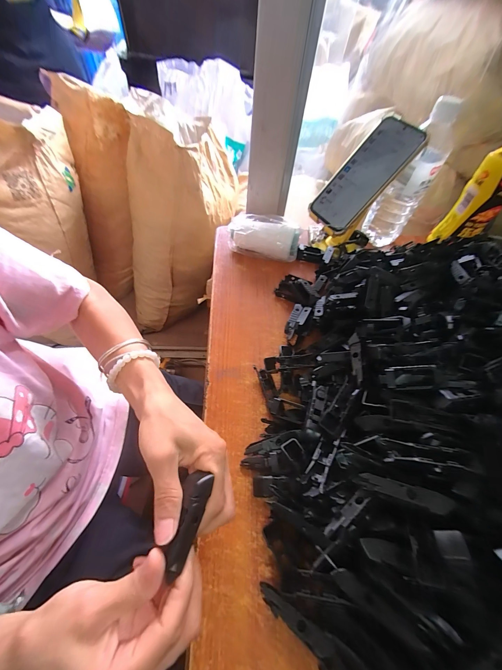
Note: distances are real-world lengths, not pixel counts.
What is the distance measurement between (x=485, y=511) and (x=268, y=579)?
0.184 metres

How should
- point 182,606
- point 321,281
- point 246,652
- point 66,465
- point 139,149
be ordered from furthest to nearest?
point 139,149
point 321,281
point 66,465
point 246,652
point 182,606

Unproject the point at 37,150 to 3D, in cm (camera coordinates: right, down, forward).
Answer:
(-49.0, -42.4, 62.1)

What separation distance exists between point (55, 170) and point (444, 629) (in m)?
0.994

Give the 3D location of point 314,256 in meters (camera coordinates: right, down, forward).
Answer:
(0.111, -0.138, 0.472)

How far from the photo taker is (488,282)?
294mm

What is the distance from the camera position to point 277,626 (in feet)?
0.742

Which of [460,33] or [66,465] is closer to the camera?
[66,465]

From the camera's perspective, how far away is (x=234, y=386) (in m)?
0.339

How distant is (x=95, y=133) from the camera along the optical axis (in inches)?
28.87

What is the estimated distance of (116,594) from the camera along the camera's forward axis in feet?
0.559

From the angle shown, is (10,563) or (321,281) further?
(321,281)

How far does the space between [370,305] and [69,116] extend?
3.182 ft

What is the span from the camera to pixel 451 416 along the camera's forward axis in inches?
9.13

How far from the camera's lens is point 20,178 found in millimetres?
628

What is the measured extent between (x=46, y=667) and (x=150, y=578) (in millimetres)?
65

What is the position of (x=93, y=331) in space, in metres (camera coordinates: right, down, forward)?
(-0.182, -0.004, 0.312)

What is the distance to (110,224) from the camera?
94.4cm

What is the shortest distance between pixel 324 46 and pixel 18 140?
126.6cm

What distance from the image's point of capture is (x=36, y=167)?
64.0 centimetres

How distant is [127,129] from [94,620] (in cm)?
99.7

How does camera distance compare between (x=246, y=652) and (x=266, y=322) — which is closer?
(x=246, y=652)

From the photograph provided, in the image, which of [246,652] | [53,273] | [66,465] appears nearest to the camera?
[246,652]
